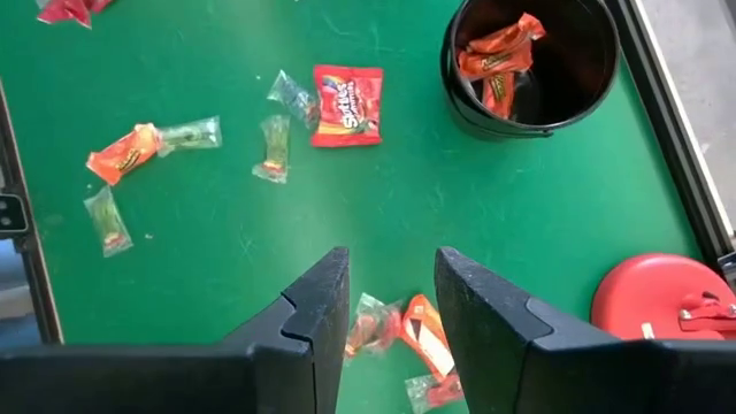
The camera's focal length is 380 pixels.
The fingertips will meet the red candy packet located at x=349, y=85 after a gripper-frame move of 0.029 m left, 0.032 m up and 0.350 m forward.
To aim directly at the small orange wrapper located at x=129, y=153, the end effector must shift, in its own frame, down.
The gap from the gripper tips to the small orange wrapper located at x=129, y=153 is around 0.420 m.
